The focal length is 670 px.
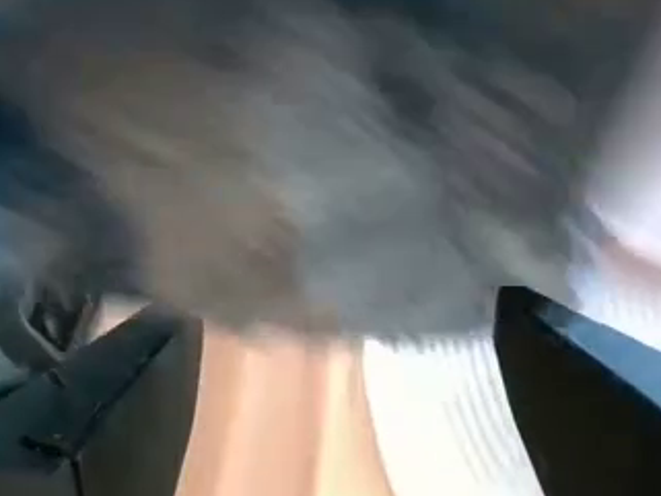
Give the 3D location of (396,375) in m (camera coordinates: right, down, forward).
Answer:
(0.030, 0.058, 0.314)

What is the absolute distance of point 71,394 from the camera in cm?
6.9

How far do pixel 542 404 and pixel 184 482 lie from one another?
0.24 m

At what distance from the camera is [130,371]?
75 millimetres

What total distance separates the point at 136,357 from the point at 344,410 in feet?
0.79

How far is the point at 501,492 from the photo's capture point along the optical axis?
0.27 meters

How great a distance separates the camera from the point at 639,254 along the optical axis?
0.33 m

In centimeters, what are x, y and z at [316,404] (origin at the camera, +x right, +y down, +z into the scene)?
(-0.7, 7.2, 31.4)

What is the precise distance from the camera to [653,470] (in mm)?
70

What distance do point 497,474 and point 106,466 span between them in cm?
23.7

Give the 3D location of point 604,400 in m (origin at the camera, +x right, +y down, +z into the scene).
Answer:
(0.031, 0.017, 0.078)

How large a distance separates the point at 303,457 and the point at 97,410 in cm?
24.5

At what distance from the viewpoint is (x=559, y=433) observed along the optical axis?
8.9 cm

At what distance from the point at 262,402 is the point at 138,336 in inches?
9.56

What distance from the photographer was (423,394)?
30.5cm

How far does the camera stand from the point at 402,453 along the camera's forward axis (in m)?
0.29

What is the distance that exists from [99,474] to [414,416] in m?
0.25

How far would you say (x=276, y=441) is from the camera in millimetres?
307
